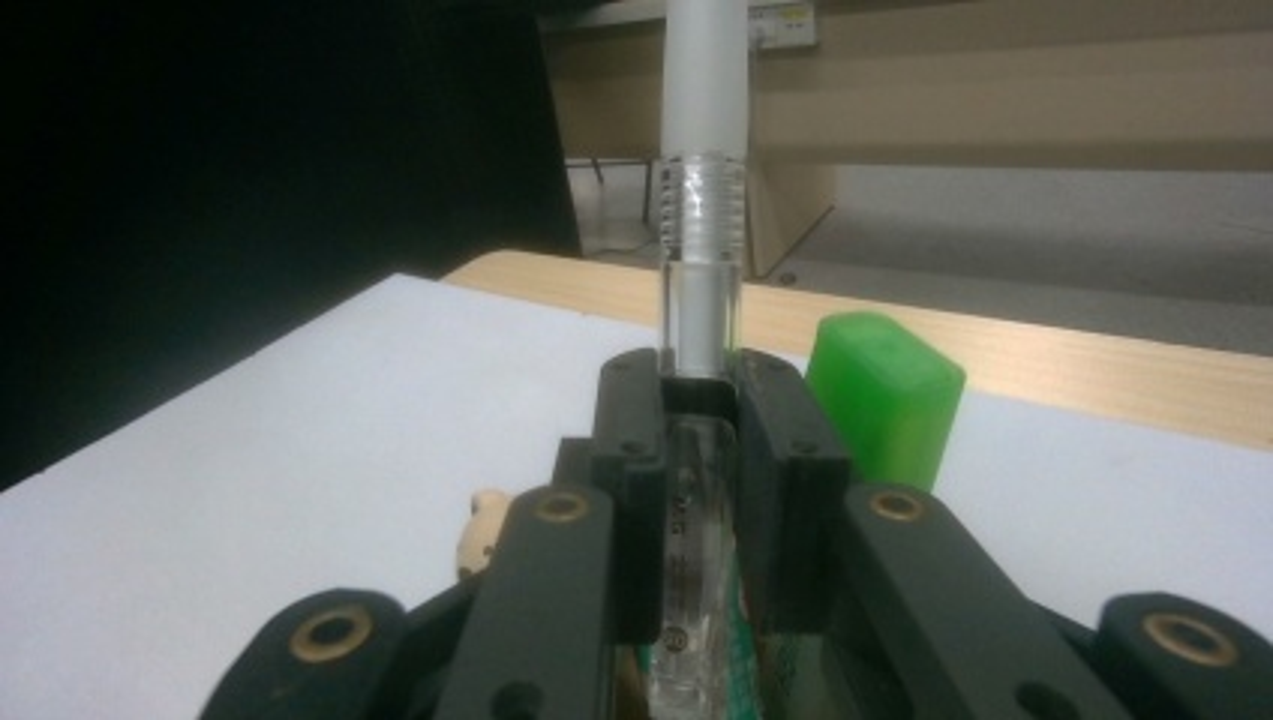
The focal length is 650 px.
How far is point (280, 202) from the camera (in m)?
0.844
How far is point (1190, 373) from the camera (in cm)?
29.6
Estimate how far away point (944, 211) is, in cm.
194.7
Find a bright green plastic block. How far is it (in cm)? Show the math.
Pixel: (884, 397)
Edge pixels: (806, 376), (953, 418)
Size in pixels = √((953 - 806)² + (418 - 376)²) = 153 px
Actual size ≈ 2.2 cm
Depth = focal length × actual size / size in pixels = 650 × 2.2 / 153 = 9.3 cm
